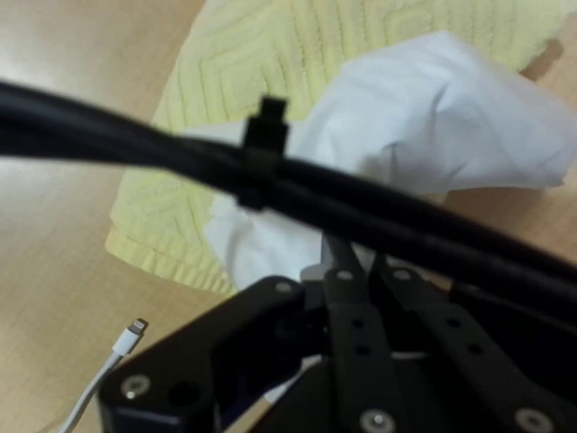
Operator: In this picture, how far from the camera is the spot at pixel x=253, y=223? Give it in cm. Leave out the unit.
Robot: 19.5
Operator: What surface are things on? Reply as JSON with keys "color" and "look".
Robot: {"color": "light brown", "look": "smooth, wood-like"}
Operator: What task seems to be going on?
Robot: Handling a white cloth
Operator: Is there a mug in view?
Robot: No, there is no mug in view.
